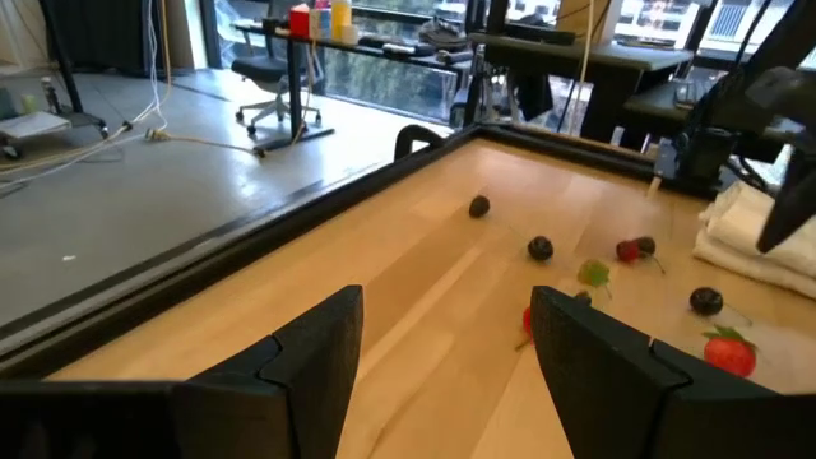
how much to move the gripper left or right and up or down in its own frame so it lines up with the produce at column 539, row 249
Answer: right by 4.6 in, down by 3.9 in
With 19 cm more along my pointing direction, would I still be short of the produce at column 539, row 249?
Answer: yes
